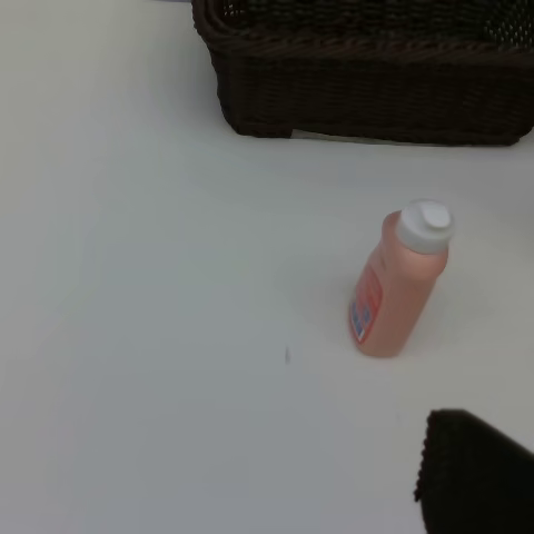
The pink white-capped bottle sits 13.8 inches from the camera.
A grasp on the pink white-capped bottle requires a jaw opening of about 1.5 inches.
